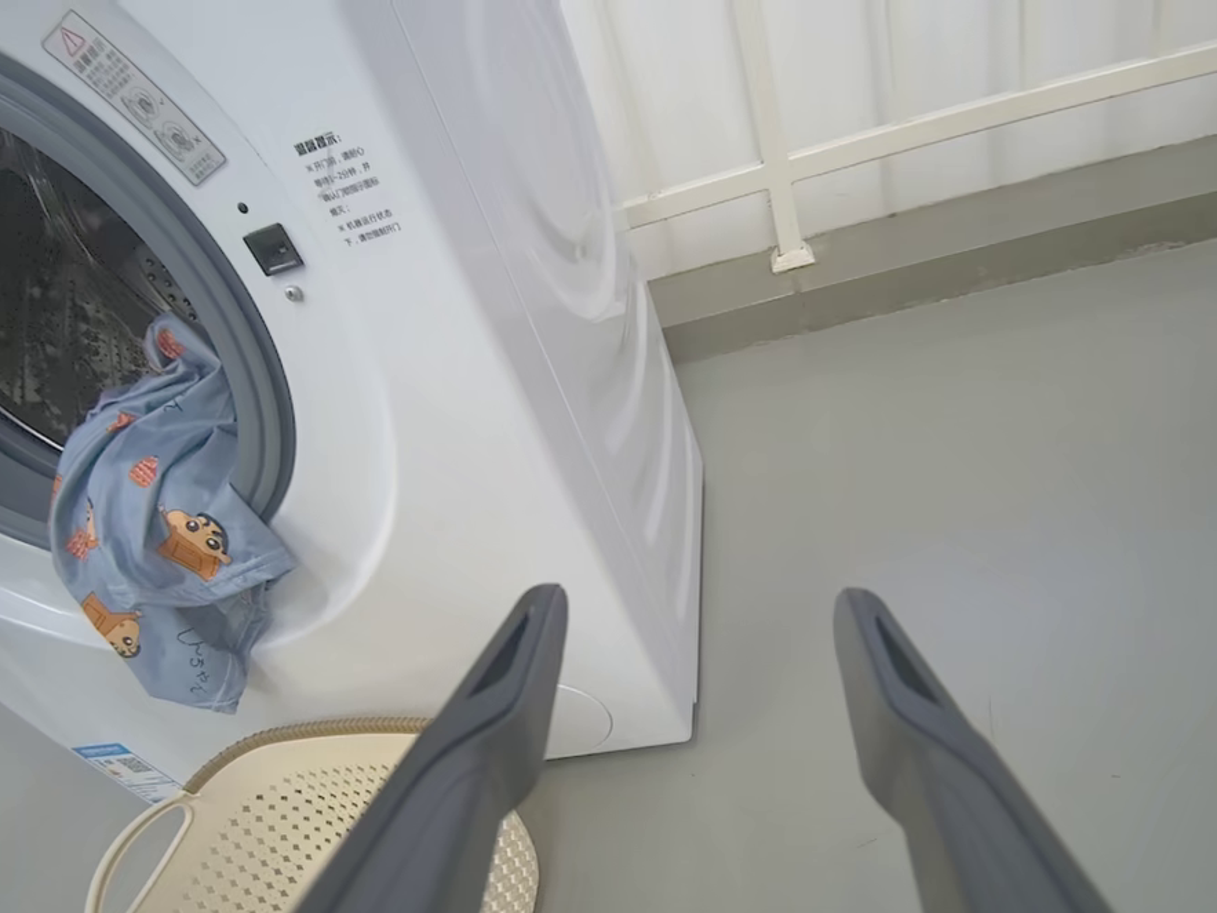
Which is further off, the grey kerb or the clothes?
the grey kerb
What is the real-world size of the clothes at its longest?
22.9 cm
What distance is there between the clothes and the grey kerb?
99.2 cm
